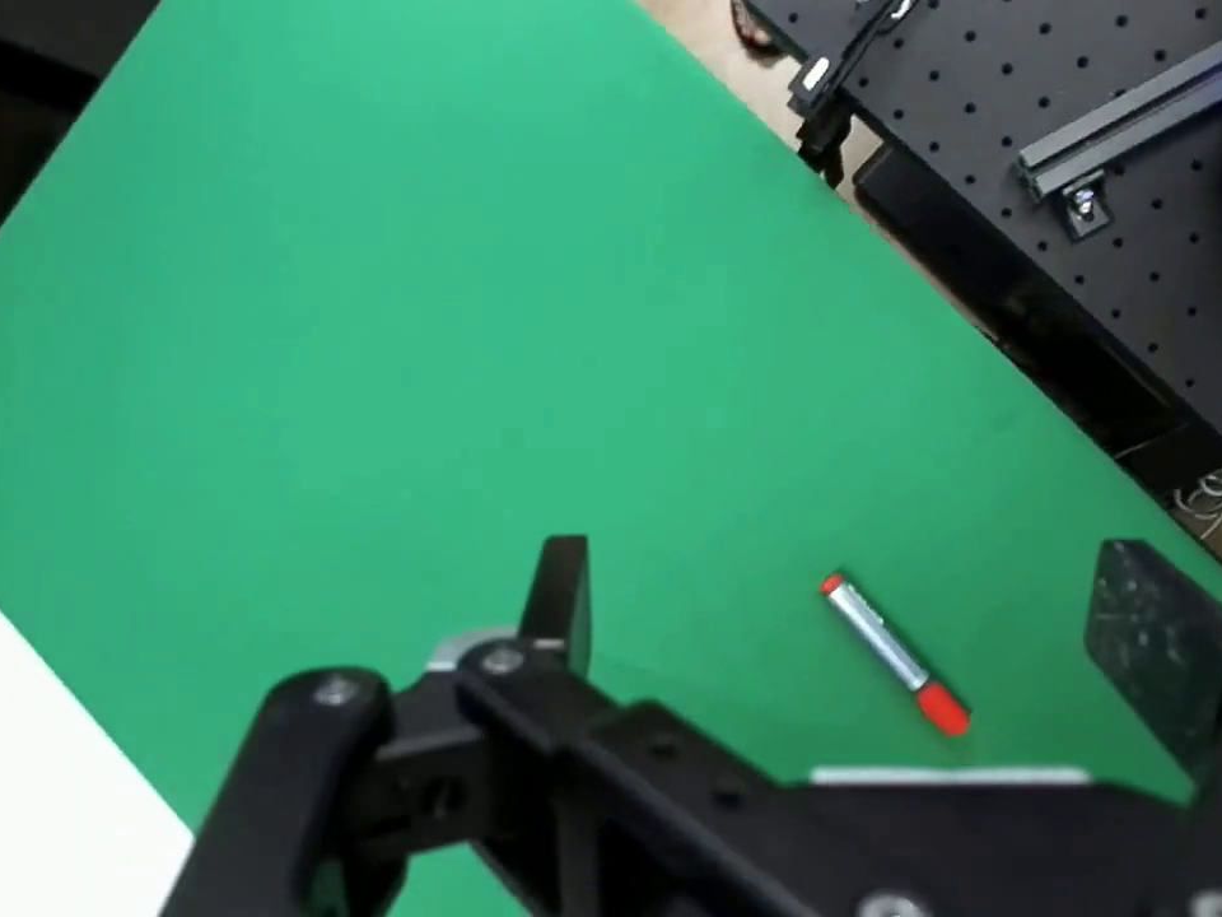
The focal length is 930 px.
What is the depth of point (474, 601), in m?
0.681
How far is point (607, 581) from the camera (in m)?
0.656
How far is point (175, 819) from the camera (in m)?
0.766
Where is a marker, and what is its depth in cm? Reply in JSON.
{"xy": [940, 708], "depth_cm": 59.9}
